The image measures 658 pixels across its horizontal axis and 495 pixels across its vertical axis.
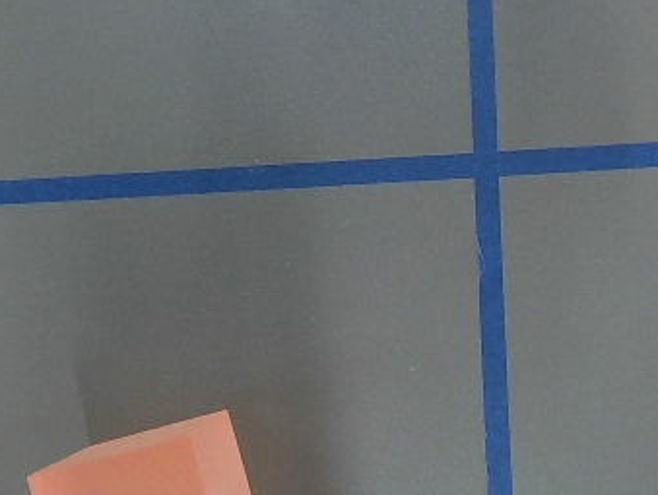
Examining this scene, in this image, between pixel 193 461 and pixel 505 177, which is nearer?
pixel 193 461

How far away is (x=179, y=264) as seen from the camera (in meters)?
0.37

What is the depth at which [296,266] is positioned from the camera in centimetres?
36.8

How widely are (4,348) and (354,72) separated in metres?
0.18

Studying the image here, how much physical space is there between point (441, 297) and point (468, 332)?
0.059 feet

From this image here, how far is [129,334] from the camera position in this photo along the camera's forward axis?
373 millimetres

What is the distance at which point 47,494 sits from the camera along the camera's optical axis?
30.8cm

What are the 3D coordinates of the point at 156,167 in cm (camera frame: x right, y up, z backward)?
(-7.1, 3.2, -37.4)

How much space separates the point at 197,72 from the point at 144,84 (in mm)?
22

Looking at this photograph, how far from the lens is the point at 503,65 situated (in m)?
0.36

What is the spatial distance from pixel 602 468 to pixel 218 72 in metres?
0.22

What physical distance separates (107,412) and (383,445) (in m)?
0.12

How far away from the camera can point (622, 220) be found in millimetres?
357

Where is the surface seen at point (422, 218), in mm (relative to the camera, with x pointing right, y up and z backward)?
(38, 12, -364)

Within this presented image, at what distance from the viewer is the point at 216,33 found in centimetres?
37.4

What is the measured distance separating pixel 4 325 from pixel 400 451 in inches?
6.79

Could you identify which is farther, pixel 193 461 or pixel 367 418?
pixel 367 418

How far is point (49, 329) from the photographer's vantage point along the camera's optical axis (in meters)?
0.38

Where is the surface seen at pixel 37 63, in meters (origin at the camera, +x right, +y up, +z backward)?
(-0.120, 0.076, -0.380)

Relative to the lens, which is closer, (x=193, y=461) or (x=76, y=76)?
(x=193, y=461)

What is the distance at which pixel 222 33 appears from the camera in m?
0.37
